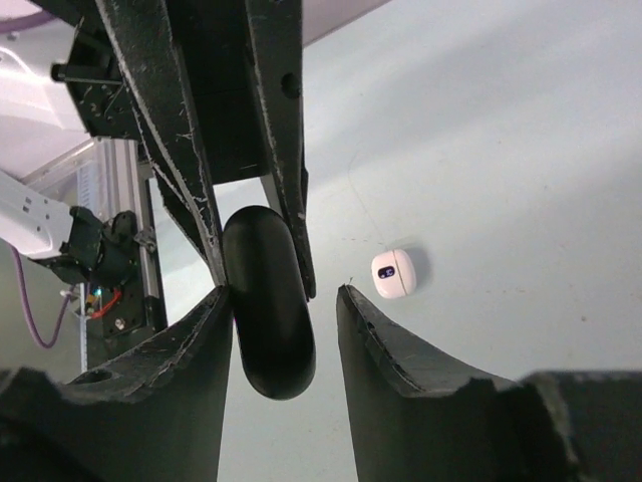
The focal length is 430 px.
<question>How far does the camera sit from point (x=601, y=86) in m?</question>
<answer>0.512 m</answer>
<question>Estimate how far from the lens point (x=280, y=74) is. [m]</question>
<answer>0.158 m</answer>
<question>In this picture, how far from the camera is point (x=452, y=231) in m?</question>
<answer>0.501 m</answer>
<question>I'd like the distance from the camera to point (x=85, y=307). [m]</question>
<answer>0.621 m</answer>
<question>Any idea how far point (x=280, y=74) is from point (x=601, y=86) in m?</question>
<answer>0.498 m</answer>
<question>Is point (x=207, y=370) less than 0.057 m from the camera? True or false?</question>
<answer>false</answer>
